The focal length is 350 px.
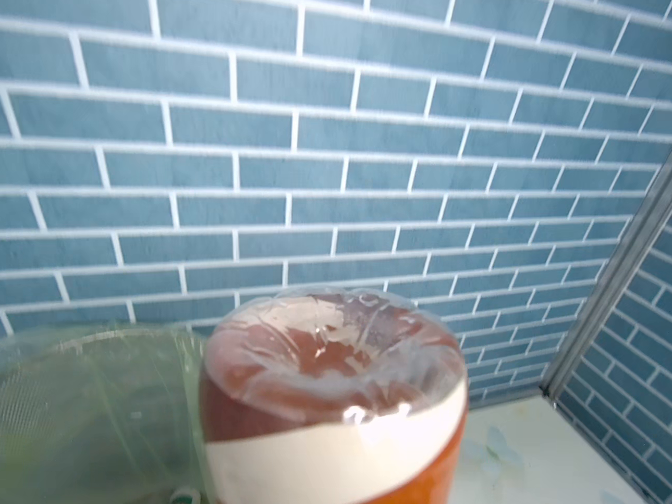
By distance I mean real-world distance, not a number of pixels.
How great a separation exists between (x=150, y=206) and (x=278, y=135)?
0.154m

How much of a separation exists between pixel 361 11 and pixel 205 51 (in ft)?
0.502

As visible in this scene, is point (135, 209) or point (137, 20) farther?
point (135, 209)

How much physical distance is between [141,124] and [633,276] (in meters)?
0.836

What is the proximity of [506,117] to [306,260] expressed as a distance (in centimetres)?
31.0

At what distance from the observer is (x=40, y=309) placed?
0.381 meters

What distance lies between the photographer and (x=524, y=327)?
70.2 centimetres

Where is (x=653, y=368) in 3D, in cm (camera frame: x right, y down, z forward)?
(58.7, 20.3, 64.3)

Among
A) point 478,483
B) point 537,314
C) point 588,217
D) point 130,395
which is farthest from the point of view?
point 537,314

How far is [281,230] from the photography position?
17.26 inches

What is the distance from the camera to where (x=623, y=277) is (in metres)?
0.685

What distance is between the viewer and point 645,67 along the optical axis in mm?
516

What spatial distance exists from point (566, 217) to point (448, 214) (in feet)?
0.776

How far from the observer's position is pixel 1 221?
1.107 ft

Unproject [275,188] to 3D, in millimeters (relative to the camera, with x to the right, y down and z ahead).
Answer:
(-72, -65, 414)

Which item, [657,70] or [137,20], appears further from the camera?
[657,70]

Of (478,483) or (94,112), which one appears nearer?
(94,112)

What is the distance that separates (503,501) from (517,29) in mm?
636

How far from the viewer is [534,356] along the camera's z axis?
0.765 metres

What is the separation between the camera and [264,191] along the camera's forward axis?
0.411 m

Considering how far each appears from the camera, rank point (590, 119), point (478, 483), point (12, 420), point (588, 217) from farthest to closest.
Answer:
1. point (588, 217)
2. point (478, 483)
3. point (590, 119)
4. point (12, 420)

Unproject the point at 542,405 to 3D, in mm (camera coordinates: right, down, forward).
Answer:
(454, 318, 752)

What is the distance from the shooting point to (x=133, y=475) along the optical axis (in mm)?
434
